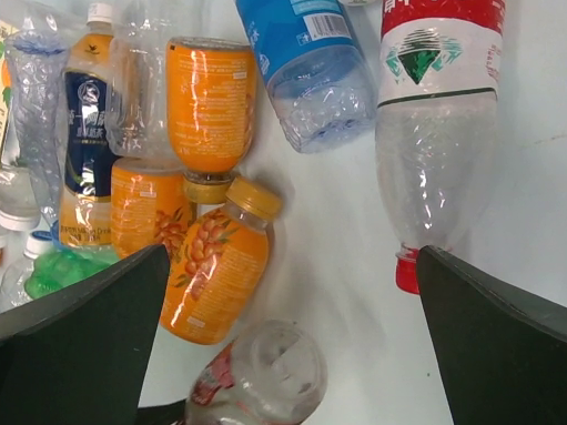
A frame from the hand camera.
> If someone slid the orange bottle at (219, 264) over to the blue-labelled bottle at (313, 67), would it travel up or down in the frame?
up
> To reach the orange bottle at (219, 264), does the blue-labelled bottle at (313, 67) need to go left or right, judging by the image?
left
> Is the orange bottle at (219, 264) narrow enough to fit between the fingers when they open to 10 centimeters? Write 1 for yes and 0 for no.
1
